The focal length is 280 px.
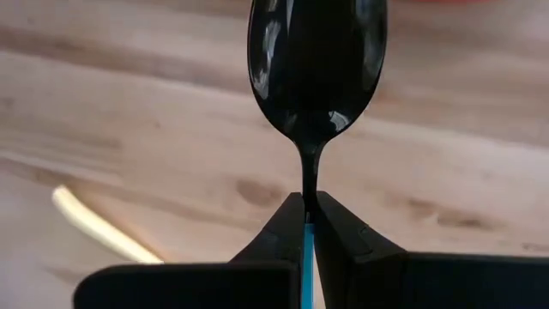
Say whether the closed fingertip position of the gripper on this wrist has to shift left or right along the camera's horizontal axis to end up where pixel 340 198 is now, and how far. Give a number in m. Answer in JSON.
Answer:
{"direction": "right", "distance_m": 0.030}

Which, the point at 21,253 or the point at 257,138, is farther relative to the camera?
the point at 21,253

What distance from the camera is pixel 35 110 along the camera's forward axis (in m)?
0.216

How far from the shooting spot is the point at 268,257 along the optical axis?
59 millimetres

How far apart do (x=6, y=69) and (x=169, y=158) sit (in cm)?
14.7

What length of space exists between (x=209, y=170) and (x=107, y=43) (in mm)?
110

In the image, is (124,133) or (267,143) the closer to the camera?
(267,143)

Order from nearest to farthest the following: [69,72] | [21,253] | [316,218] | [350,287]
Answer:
[350,287], [316,218], [69,72], [21,253]

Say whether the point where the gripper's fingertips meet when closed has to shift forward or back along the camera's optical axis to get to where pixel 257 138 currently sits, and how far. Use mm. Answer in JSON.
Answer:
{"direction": "forward", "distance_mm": 73}

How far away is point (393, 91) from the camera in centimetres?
15.6

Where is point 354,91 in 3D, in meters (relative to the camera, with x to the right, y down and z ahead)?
(0.026, -0.022, 0.094)

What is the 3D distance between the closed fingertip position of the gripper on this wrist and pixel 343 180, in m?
0.075

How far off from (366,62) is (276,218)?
5.8cm

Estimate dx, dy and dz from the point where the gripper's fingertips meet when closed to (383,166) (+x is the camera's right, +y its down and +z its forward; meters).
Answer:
(0.053, -0.012, 0.060)

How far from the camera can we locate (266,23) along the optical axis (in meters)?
0.090

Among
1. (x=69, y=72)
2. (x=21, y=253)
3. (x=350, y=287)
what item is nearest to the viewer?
(x=350, y=287)

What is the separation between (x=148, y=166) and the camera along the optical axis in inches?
8.15

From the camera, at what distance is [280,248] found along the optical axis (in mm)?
62

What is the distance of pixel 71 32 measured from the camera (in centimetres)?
19.1

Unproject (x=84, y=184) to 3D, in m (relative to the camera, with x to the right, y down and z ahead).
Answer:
(-0.160, 0.023, 0.226)

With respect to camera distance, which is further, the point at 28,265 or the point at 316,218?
the point at 28,265

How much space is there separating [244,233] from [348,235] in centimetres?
14.8

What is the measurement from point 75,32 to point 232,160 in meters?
0.140

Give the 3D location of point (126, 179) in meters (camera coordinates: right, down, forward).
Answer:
(-0.119, 0.019, 0.215)

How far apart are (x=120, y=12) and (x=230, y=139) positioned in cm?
10.9

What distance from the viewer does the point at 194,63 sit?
0.178 metres

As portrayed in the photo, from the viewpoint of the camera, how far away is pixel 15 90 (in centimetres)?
21.5
